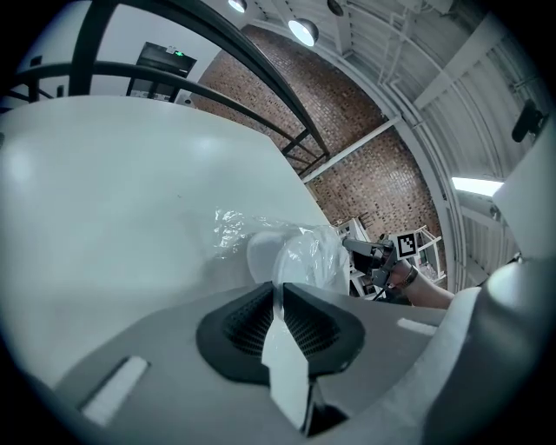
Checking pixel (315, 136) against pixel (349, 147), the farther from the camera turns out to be pixel (349, 147).
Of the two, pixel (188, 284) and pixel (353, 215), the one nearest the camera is pixel (188, 284).
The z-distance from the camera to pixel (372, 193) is two hundred twenty-one centimetres.
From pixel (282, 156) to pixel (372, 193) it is two hundred fifty-three centimetres.
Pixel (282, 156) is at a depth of forty-nine centimetres.
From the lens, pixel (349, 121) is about two hundred four centimetres away.
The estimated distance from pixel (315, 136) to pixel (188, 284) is one hundred sixty centimetres.
